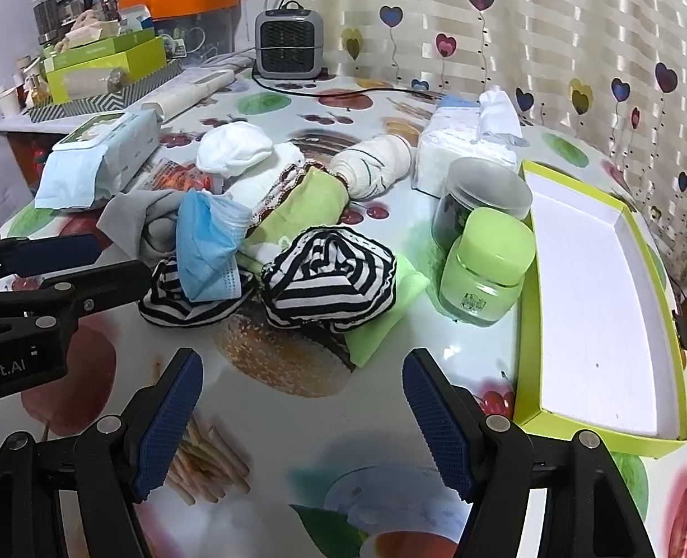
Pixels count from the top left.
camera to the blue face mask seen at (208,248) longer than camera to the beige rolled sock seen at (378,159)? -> no
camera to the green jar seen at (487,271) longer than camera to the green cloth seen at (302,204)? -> no
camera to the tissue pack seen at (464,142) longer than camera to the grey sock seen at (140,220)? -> yes
